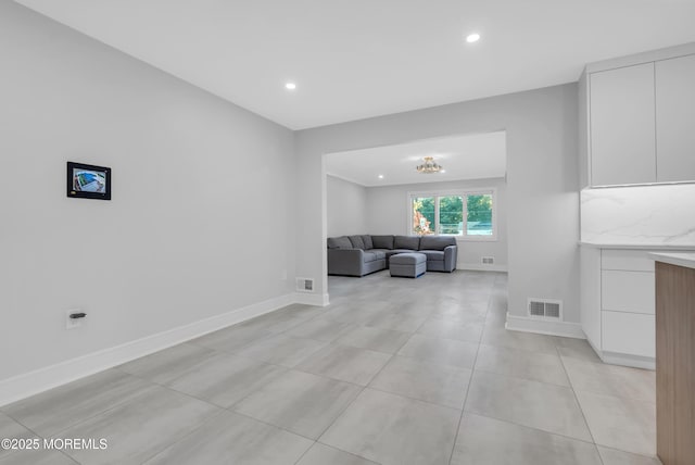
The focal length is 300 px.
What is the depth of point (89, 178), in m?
2.283
